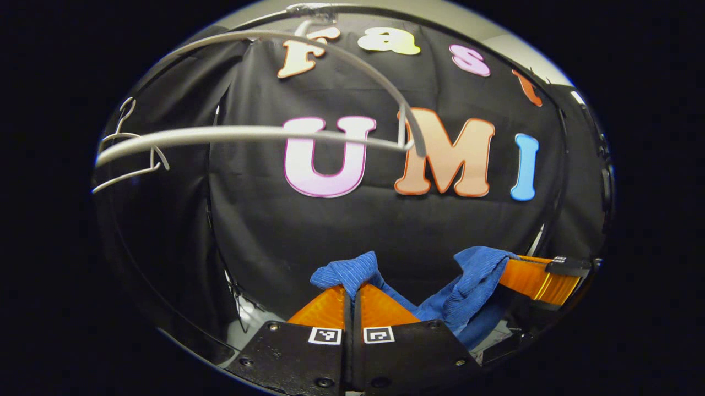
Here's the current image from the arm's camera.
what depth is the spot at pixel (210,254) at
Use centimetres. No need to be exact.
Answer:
approx. 56 cm
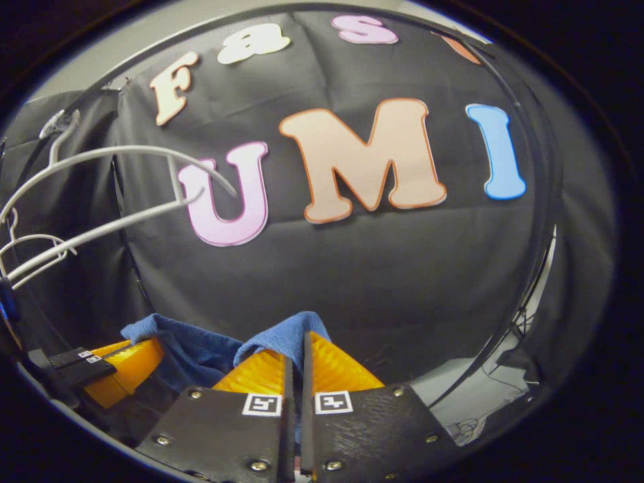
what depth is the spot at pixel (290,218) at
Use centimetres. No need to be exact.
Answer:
approx. 52 cm
